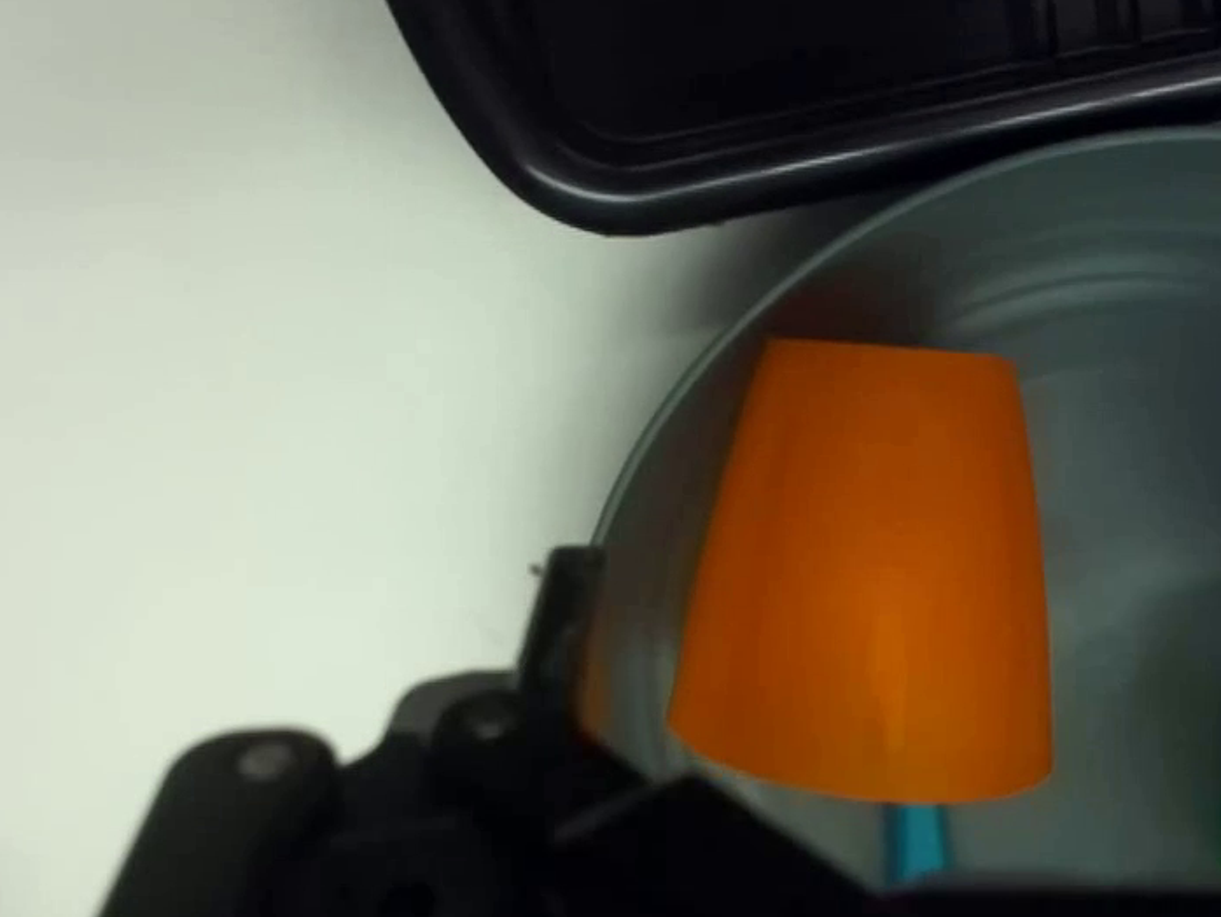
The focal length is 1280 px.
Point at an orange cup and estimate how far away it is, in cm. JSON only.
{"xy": [879, 564], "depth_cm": 23.0}
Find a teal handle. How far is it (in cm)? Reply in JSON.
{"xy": [917, 842], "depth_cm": 31.7}
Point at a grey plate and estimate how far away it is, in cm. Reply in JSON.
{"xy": [1185, 317], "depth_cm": 27.9}
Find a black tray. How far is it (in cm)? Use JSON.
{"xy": [765, 172], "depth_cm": 24.9}
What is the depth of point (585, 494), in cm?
29.7
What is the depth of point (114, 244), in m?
0.281
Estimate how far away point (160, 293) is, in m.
0.284
